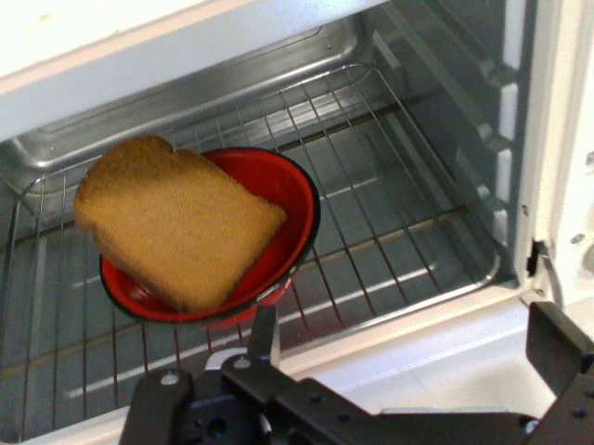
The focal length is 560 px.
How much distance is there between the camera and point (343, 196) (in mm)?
495

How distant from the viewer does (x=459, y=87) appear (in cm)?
34.8

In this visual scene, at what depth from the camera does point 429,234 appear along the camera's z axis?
44.1 cm

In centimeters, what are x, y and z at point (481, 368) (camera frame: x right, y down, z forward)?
(11.6, 9.3, 35.9)

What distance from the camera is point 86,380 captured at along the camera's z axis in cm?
43.7

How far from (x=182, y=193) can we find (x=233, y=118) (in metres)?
0.19

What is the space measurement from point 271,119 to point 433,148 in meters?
0.18

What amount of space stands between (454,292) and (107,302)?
0.29 meters

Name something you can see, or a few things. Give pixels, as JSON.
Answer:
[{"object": "wire rack", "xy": [391, 233]}]

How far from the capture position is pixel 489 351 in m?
0.36

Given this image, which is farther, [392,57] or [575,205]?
[392,57]

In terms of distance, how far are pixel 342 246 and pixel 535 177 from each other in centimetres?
19.2

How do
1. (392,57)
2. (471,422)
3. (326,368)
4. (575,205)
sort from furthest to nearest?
(392,57) → (326,368) → (575,205) → (471,422)

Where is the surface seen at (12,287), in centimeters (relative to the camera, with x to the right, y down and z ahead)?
(-25.2, 5.8, 50.0)

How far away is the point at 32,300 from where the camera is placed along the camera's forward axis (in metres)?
0.50

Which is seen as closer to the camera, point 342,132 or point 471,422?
point 471,422

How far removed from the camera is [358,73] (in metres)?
0.56

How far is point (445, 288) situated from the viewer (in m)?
0.40
